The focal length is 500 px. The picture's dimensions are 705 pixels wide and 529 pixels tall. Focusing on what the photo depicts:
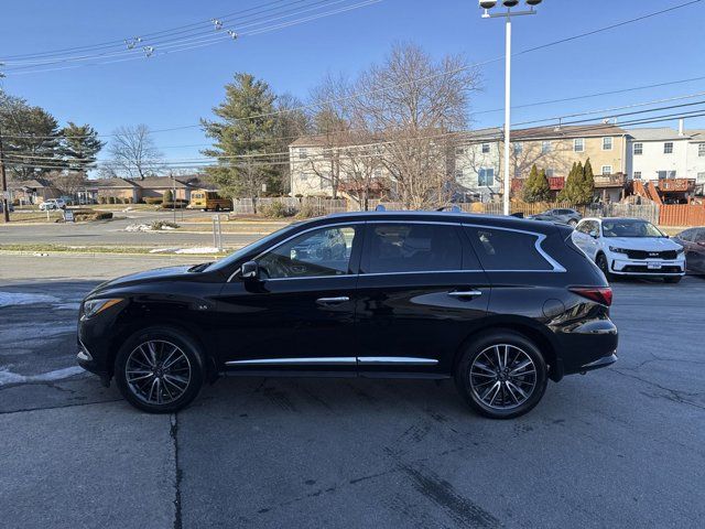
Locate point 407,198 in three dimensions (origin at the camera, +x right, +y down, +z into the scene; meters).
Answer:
(3.31, -3.97, 30.59)

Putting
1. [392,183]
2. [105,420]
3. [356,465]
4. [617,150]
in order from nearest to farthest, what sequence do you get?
[356,465] < [105,420] < [392,183] < [617,150]

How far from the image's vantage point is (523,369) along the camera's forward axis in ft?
14.0

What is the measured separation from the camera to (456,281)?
4.22m

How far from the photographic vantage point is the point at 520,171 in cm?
5450

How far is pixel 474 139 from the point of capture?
116ft

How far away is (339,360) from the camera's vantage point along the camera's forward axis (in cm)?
425

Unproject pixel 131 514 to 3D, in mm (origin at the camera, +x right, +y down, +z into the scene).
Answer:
(-1288, 1455, 2943)

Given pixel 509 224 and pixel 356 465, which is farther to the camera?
pixel 509 224

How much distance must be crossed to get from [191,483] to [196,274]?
1745 millimetres

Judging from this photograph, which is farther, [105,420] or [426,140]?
[426,140]

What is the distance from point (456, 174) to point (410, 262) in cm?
3014

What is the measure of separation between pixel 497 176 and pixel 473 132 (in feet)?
75.9

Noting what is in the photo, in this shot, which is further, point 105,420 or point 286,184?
point 286,184

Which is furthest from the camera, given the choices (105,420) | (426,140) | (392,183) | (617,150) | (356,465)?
(617,150)

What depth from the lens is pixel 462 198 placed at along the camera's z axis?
162 feet

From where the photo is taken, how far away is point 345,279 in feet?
13.9

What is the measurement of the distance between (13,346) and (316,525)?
17.4 ft

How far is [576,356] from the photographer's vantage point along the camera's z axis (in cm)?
428

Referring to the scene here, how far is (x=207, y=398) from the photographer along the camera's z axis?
468cm

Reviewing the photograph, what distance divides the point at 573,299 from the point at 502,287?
2.02ft

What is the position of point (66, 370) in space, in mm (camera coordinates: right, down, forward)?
(-3071, 1142, 5422)

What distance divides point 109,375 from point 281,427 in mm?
1616
